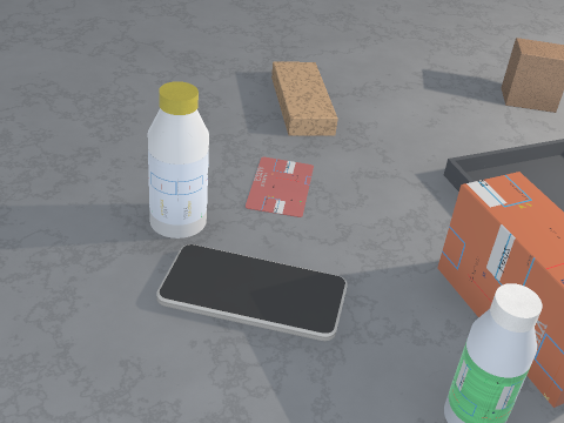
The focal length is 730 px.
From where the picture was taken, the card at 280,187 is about seven hundred fifteen millimetres away.
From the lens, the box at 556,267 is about five hundred thirteen millimetres away.
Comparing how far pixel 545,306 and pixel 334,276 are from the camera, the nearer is pixel 545,306.
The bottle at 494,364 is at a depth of four hundred fifty-nine millimetres.
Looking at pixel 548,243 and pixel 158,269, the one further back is pixel 158,269.
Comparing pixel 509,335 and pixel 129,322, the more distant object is pixel 129,322.
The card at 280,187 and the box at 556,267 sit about two hundred ninety millimetres from each other.
